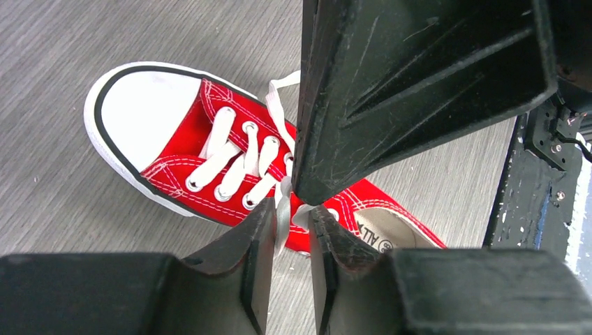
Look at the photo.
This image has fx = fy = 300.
Is the eyelets @ (251, 125) offset from the gripper's forward axis by more than 0.013 metres? Yes or no?
yes
Is the Euclidean distance from the gripper fingertips to the small red canvas low-top sneaker @ (237, 163) at most 0.07 metres? Yes or no?
yes
